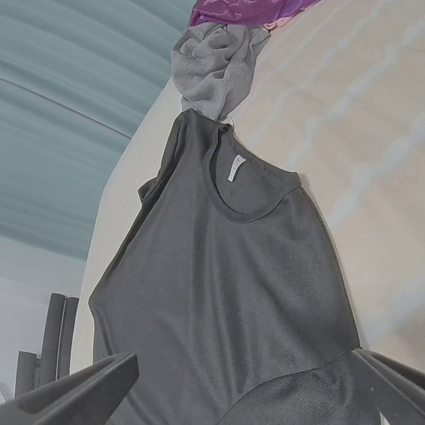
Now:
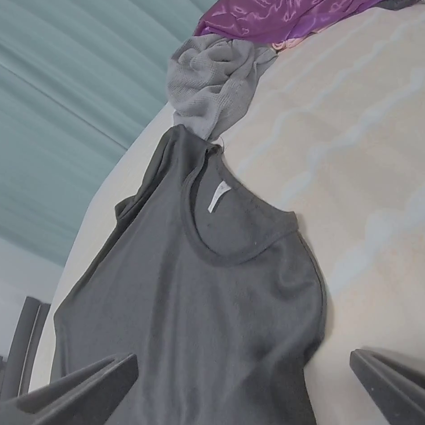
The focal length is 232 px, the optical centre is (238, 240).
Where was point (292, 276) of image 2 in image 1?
[300, 221]
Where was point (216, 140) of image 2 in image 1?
[225, 120]
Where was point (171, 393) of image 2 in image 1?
[217, 327]
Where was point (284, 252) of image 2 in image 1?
[291, 203]
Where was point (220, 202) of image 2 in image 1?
[238, 172]
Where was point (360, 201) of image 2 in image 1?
[348, 158]
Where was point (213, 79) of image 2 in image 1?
[215, 65]
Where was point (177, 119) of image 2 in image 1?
[185, 103]
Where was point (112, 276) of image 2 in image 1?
[145, 251]
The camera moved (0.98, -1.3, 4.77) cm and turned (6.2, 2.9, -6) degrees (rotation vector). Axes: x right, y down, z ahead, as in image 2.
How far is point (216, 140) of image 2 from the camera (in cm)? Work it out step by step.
Match in image 1: (225, 120)
Lens distortion: too large to triangulate
Estimated depth ≈ 30.9 cm
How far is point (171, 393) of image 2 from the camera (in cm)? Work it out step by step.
Match in image 1: (217, 327)
Lens distortion: too large to triangulate
Estimated depth ≈ 14.7 cm
